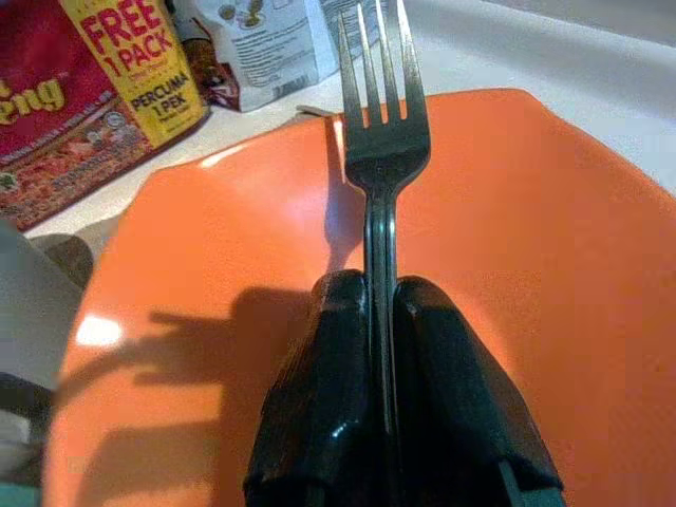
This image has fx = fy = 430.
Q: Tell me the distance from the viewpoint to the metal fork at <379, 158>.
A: Looks like 0.124 m.
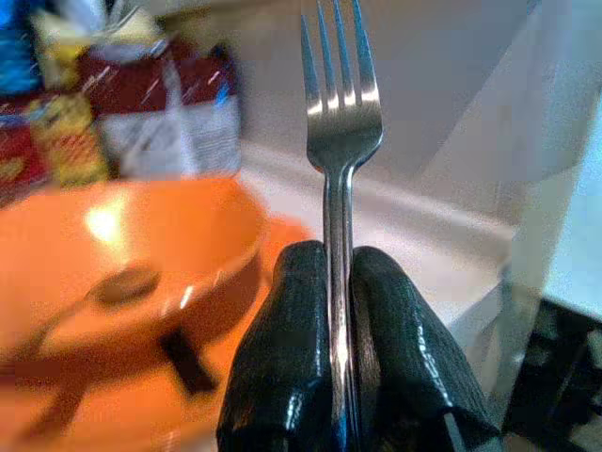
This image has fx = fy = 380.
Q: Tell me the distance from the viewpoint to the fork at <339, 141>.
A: Looks like 0.121 m.
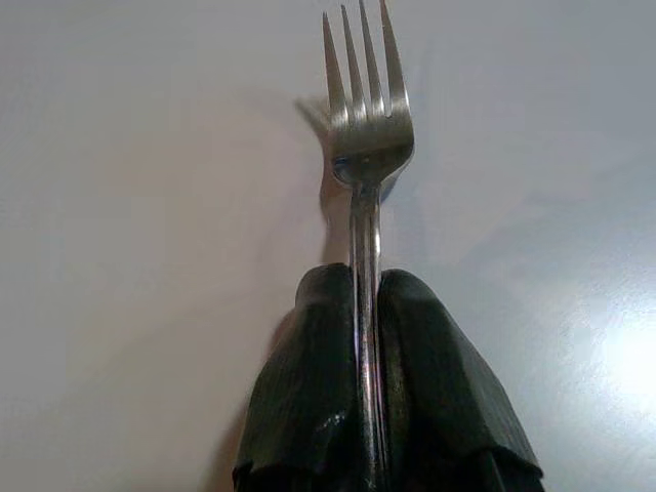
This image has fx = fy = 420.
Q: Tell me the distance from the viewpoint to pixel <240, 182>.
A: Looks like 0.132 m.
